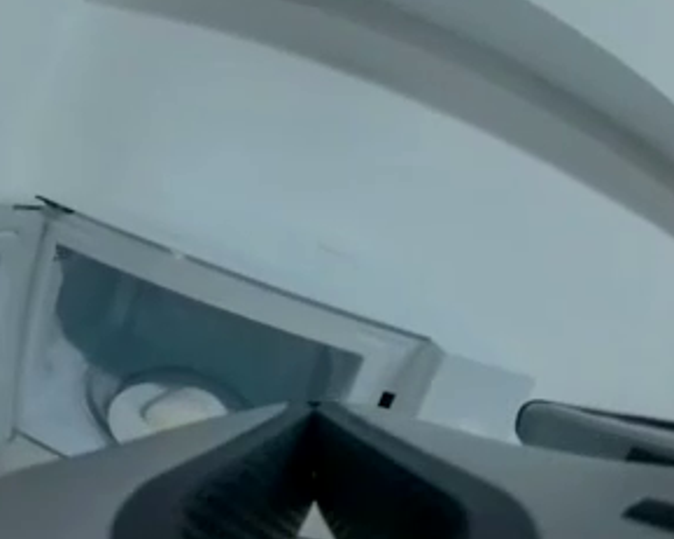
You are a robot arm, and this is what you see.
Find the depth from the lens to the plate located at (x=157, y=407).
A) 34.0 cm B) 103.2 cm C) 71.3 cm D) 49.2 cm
A
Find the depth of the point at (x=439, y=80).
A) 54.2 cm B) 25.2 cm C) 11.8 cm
A
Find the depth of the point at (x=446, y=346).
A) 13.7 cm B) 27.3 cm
B
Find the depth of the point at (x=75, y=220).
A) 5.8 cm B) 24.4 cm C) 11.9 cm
B
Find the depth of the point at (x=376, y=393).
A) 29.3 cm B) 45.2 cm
A
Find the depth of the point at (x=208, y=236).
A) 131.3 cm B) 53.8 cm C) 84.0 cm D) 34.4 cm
B
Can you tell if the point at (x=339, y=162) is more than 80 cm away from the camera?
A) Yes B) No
B
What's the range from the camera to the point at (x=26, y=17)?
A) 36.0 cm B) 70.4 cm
A
